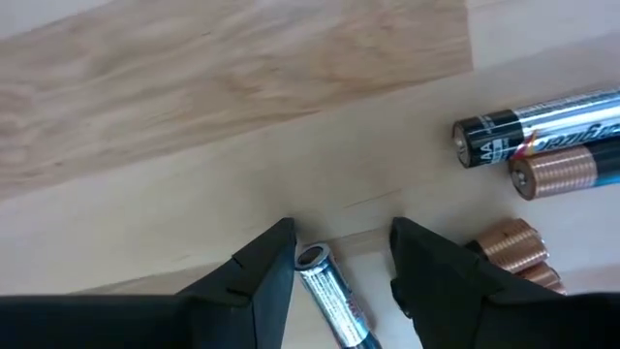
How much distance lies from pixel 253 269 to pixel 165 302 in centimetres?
3.3

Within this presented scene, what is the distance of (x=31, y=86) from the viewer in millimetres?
103

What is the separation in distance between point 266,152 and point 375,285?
0.061m

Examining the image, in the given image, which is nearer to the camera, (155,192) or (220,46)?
(220,46)

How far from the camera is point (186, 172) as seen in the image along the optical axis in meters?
0.106

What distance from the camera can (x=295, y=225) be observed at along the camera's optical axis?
10.8 cm

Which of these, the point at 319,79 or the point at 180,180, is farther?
the point at 180,180

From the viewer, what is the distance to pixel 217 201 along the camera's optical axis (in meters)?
0.109

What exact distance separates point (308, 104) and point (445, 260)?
5.5cm

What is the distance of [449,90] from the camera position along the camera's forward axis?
0.274 ft

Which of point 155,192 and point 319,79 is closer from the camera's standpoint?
point 319,79

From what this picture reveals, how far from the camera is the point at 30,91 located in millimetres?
103

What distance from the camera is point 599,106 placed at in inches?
3.02

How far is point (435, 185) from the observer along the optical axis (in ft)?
0.311

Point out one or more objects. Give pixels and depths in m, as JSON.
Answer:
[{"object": "silvery-grey battery", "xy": [328, 292], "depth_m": 0.104}]

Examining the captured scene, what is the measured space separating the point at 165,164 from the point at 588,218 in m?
0.133

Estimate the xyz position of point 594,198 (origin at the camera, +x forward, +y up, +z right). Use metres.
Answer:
(0.089, -0.006, 0.080)

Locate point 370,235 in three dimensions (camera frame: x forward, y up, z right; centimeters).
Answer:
(10.5, -1.9, 1.9)
